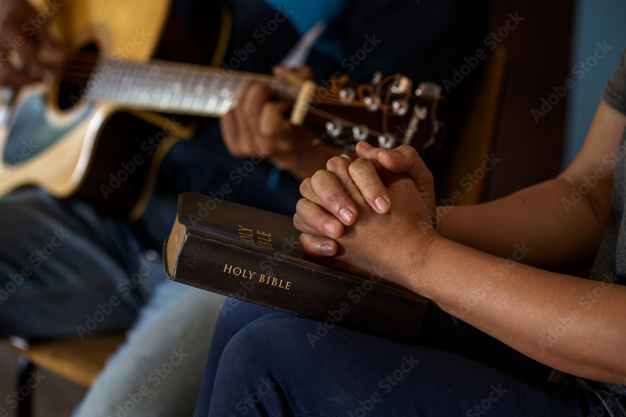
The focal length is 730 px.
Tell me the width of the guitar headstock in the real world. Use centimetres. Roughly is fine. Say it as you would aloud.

Nine centimetres

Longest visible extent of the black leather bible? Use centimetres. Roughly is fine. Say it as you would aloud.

Twenty-four centimetres

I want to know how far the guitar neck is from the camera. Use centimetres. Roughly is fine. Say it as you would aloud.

One hundred thirteen centimetres

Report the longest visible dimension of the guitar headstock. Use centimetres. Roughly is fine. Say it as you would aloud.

Eighteen centimetres

